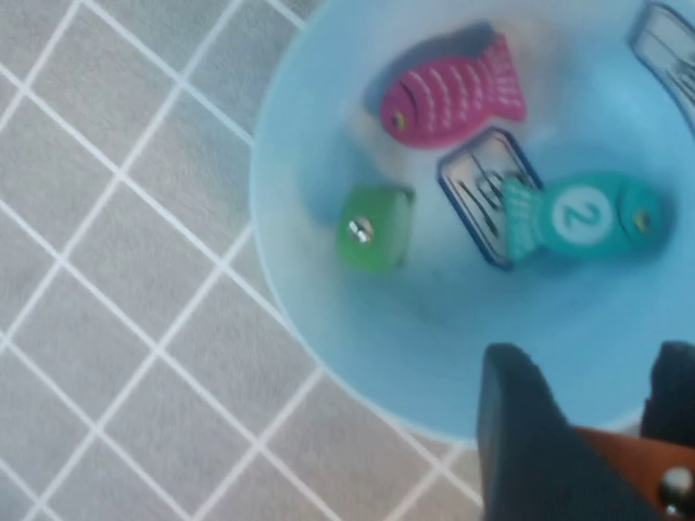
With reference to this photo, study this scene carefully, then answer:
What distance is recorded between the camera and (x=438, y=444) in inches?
8.53

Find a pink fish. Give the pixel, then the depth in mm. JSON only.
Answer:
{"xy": [450, 99], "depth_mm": 194}

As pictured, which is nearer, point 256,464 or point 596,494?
point 596,494

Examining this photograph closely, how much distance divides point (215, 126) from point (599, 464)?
17.9 cm

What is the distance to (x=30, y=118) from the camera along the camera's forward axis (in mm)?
244

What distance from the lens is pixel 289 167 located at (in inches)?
7.27

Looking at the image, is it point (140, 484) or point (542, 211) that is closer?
point (542, 211)

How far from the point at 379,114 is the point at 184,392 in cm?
11.9

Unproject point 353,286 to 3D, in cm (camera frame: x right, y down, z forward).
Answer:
(0.4, 0.5, 19.5)

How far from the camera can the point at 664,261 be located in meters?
0.179

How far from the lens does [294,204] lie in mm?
187

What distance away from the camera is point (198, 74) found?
0.735ft

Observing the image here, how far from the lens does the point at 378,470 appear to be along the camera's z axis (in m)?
0.223

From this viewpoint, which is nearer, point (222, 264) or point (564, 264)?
point (564, 264)

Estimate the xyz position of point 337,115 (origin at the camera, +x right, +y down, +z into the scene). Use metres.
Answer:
(0.000, -0.046, 0.197)

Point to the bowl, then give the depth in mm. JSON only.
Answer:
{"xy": [326, 283], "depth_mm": 189}

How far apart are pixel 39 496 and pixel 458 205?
7.67 inches

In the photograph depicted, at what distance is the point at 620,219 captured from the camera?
0.182 metres

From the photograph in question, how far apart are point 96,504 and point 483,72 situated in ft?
0.678
